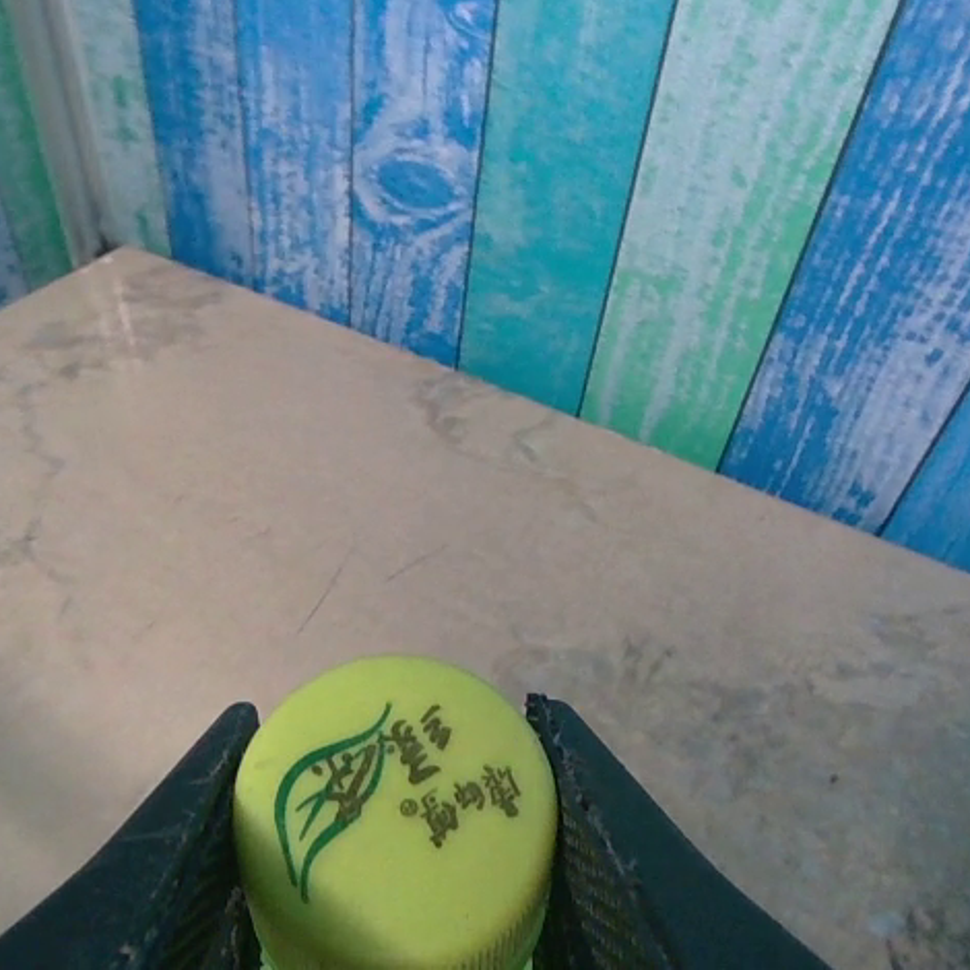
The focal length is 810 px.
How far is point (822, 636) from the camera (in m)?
0.40
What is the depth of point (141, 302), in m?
0.62
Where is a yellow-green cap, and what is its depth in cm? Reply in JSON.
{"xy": [397, 789], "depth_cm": 7.3}
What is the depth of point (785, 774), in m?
0.34
